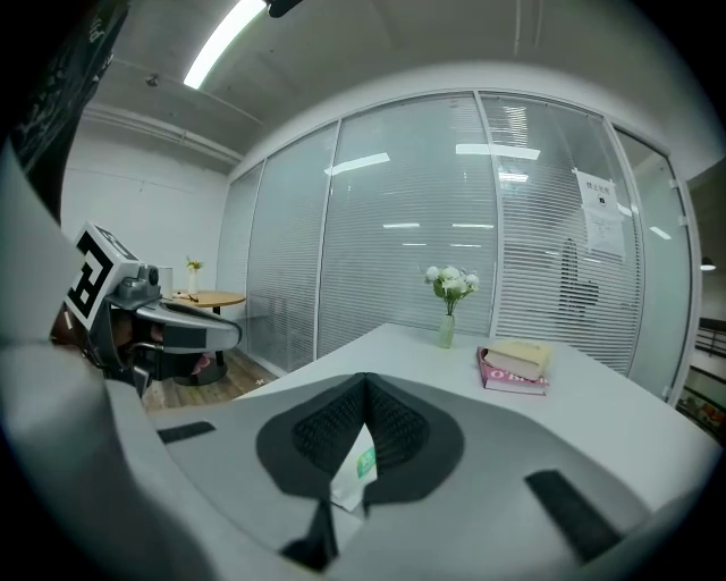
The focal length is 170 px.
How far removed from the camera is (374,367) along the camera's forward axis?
0.44 m

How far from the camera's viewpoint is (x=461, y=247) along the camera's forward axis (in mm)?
810

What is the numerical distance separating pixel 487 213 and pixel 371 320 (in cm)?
88.9

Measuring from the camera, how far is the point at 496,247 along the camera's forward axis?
28.66 inches

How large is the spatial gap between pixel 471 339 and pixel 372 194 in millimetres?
1015

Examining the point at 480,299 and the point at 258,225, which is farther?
the point at 258,225

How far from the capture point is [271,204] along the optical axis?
1.53 meters

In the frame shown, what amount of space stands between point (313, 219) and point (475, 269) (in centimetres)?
116.8

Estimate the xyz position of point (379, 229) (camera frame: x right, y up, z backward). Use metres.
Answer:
(0.084, 0.376, -1.012)

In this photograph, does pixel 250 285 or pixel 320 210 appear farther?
pixel 250 285

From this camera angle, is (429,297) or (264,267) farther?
(264,267)

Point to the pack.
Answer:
(353,477)

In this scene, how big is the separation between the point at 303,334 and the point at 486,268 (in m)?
1.32

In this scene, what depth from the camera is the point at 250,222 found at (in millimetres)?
1720

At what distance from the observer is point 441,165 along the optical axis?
828mm

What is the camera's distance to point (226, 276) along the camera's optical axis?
2.02 meters

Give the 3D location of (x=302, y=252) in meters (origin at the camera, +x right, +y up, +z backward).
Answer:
(-0.507, 0.309, -1.304)

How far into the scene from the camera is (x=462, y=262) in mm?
809
